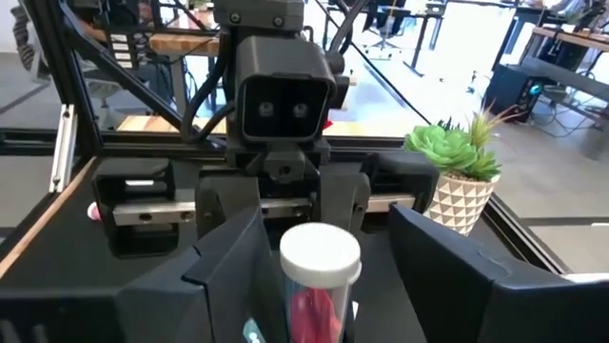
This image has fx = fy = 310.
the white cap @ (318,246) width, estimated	2.5 centimeters.
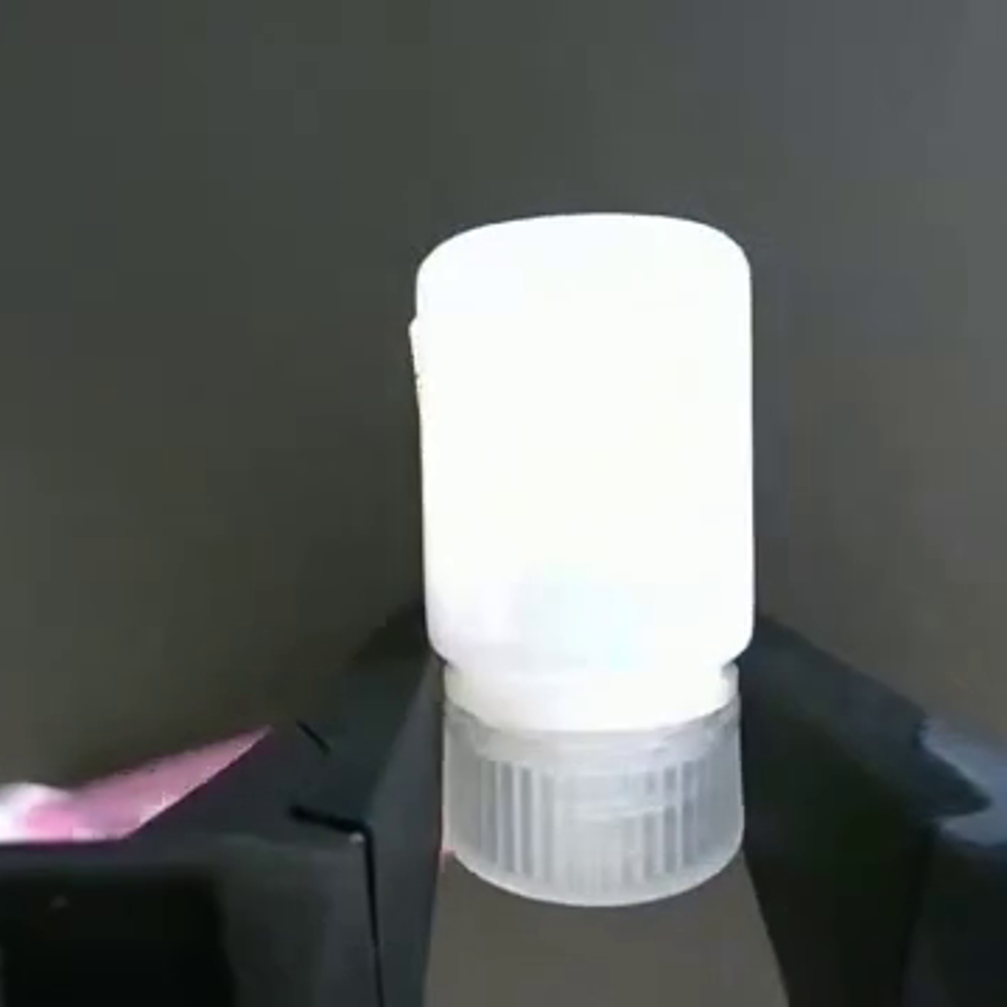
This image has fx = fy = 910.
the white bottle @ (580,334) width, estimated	3.3 centimeters.
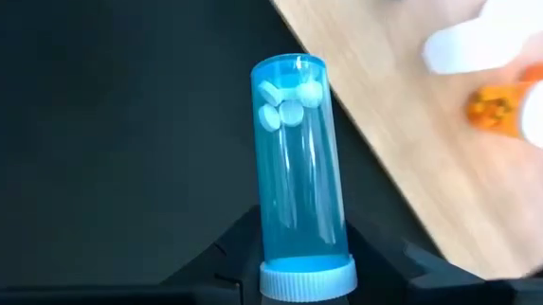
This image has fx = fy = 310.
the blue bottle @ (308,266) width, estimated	2.3 centimeters.
